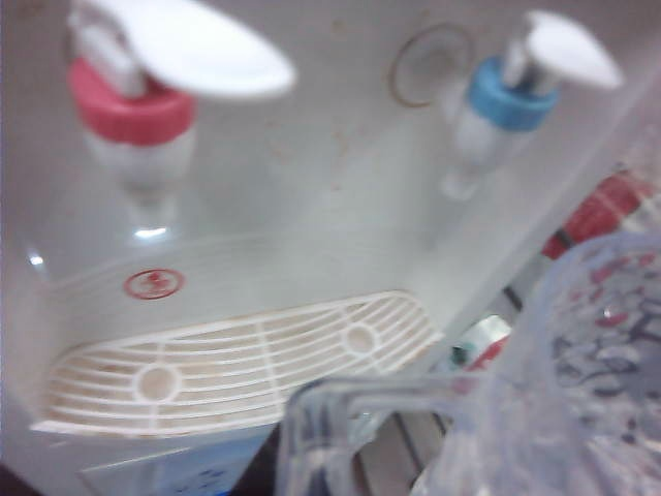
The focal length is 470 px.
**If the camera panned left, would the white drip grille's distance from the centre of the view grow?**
no

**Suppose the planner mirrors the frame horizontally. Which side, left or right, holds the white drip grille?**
right

